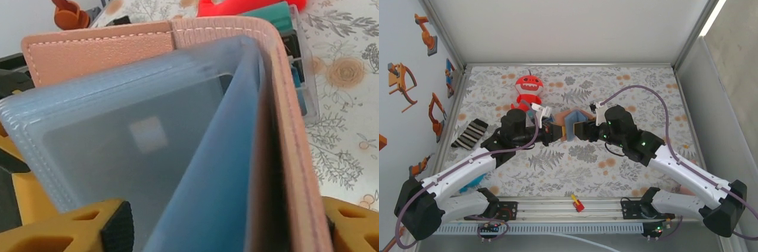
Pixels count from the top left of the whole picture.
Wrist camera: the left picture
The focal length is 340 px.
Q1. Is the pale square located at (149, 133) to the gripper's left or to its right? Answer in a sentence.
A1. Aligning the TCP with the pale square located at (149, 133) requires a shift to the left.

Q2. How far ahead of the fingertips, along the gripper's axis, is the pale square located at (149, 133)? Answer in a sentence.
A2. Looking down the gripper's axis, the fingertips are behind the pale square located at (149, 133) by 1.3 cm.

